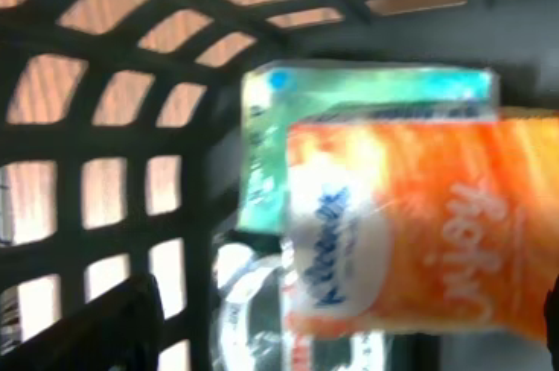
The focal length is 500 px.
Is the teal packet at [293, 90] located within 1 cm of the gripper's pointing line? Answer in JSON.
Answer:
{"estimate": false}
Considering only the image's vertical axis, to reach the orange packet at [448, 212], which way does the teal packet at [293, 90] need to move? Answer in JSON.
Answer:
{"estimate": "down"}
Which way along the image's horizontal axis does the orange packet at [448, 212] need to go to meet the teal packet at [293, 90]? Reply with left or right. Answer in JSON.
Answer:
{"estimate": "left"}
